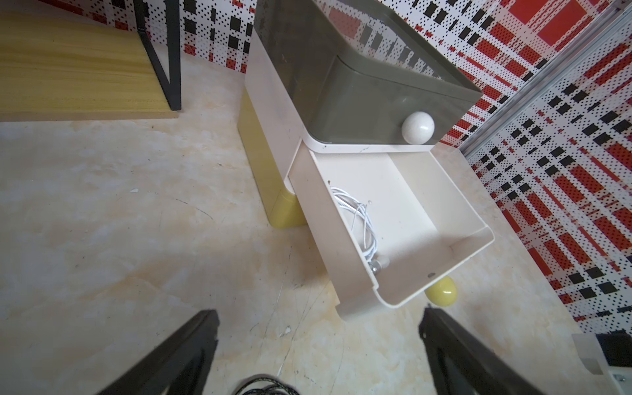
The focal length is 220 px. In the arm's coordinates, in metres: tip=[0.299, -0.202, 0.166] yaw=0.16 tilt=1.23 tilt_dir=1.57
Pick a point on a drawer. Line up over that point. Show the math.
Drawer: at (431, 231)
Spot straight below the gripper: (249, 365)
Offset right in the image ≈ 0.203 m
Offset up in the image ≈ 0.140 m
Image right, in the arm's axes = (cos(yaw), sin(yaw)) = (cos(0.16), sin(0.16)) = (0.987, 0.159)
Image up, in the arm's axes = (-sin(yaw), cos(yaw)) = (-0.159, 0.987)
Move = offset right × image right + offset up × image up = 0.203 × (0.987, 0.159) + 0.140 × (-0.159, 0.987) = (0.178, 0.170) m
New position = tip + move = (0.299, -0.202) + (0.178, 0.170) = (0.477, -0.032) m
Distance to move = √(0.178² + 0.170²) = 0.246 m
Already lined up (within 0.02 m)? 0.246 ≥ 0.02, so no
